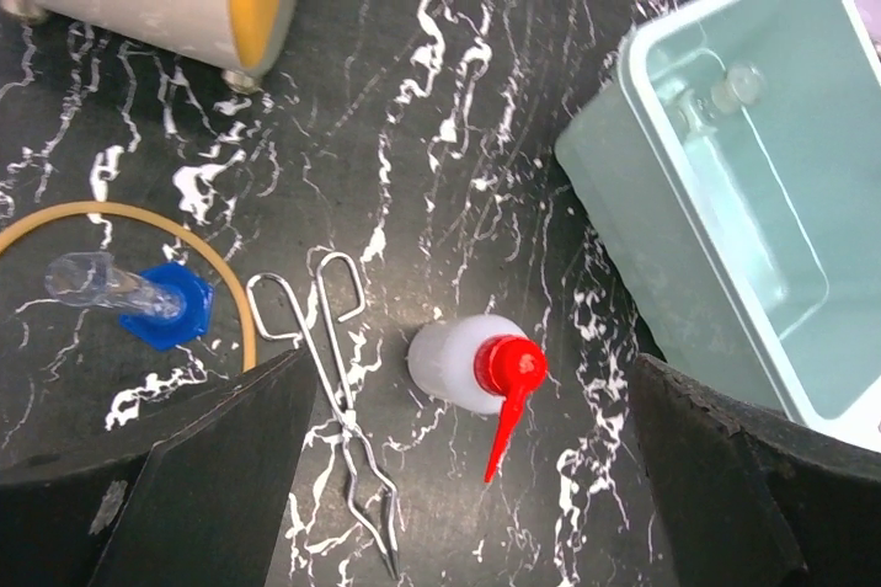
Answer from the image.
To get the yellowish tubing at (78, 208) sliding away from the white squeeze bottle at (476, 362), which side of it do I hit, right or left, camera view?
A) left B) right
B
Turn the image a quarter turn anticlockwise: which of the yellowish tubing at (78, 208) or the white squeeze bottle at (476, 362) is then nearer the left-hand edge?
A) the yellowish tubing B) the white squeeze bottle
A
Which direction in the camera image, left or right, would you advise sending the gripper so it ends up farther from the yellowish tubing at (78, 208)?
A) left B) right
B
